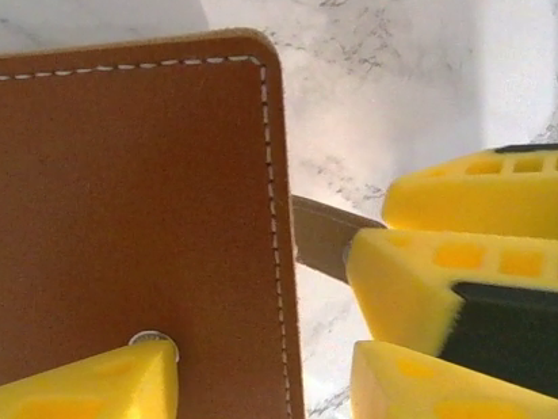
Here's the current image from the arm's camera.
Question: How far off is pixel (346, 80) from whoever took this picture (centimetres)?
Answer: 18.5 centimetres

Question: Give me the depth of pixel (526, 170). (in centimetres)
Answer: 15.7 centimetres

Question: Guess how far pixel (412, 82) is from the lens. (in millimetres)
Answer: 216 millimetres

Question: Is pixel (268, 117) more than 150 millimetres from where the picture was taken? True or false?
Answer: false

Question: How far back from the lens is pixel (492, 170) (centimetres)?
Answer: 16.1 centimetres

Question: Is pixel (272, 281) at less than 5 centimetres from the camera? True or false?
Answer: false

